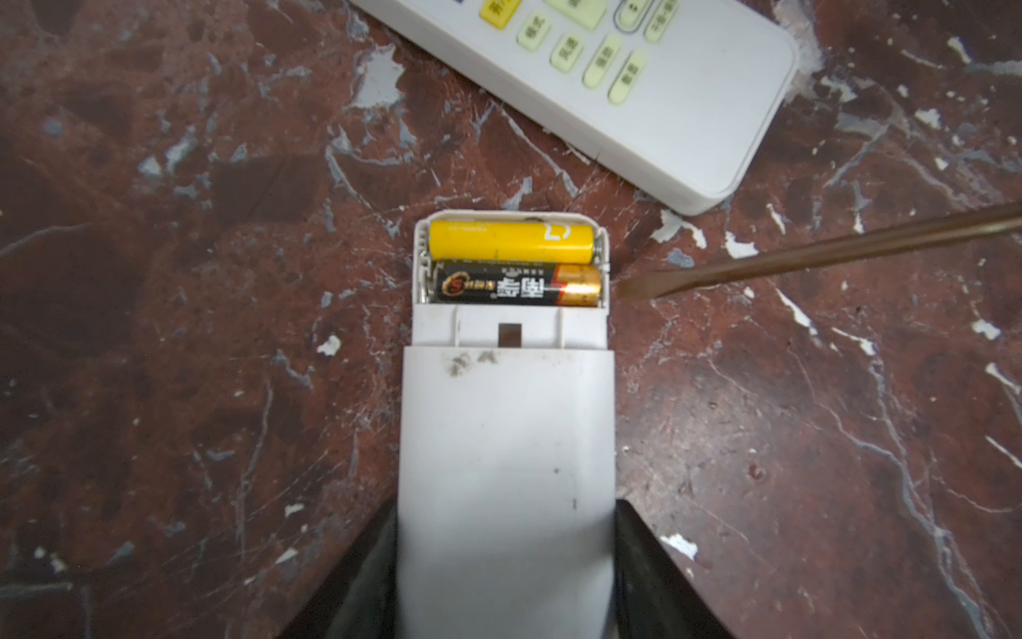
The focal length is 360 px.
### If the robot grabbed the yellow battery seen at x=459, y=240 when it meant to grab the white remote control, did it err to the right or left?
left

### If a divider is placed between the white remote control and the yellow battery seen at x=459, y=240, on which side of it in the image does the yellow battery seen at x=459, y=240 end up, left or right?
left

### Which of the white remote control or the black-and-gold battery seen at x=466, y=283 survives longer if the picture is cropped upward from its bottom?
the white remote control

